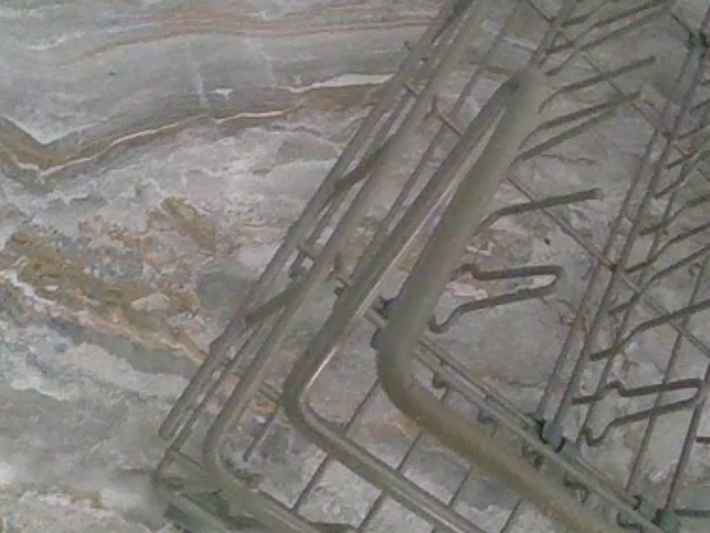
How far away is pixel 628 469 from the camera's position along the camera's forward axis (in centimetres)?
41.6

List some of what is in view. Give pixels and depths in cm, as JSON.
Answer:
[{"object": "rack", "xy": [532, 349], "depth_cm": 41.1}]

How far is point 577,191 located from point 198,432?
10.84 inches

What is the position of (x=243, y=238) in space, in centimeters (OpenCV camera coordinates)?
(-5.3, -1.3, 35.8)

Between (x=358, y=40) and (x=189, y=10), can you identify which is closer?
(x=189, y=10)

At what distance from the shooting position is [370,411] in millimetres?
358

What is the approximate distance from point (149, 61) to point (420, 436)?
0.223m

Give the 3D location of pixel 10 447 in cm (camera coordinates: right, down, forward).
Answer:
(-13.5, 7.1, 29.2)

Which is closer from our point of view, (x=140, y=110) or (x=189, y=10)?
(x=140, y=110)

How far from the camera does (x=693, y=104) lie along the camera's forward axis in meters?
0.531

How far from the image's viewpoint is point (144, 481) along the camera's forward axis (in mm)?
308

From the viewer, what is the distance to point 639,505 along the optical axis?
0.408 metres

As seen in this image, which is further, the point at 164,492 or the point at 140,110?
the point at 140,110

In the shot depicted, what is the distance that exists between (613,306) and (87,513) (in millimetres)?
314

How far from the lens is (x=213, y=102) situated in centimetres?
37.2

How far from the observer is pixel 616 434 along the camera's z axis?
0.420 meters

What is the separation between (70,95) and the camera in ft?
1.124

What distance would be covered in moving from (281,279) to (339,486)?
102 mm
